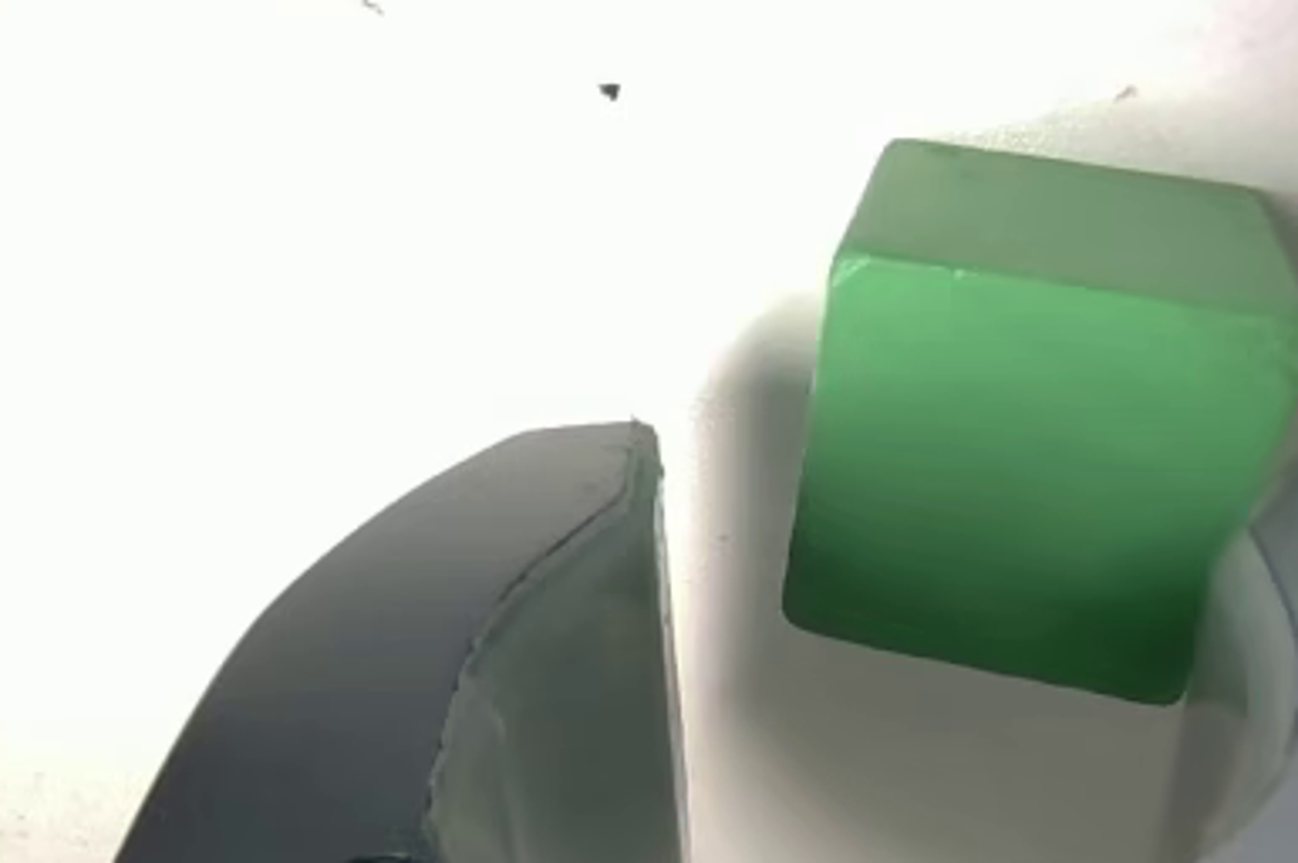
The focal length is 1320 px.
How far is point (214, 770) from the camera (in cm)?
8.3
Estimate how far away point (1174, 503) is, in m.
0.104
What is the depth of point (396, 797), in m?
0.079
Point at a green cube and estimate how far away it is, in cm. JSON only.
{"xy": [1063, 345], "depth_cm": 10.1}
